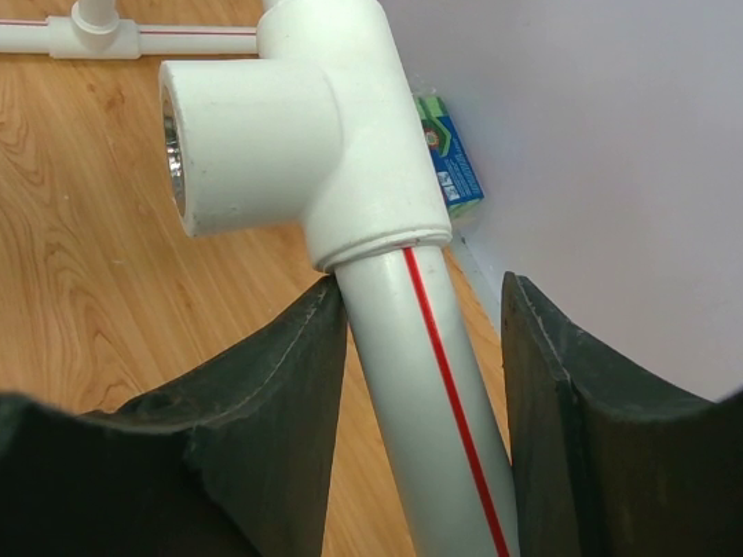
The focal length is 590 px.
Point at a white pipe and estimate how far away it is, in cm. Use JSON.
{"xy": [454, 519], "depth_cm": 11.4}
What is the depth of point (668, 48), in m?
0.426
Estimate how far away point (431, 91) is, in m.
0.608
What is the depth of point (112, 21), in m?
0.476
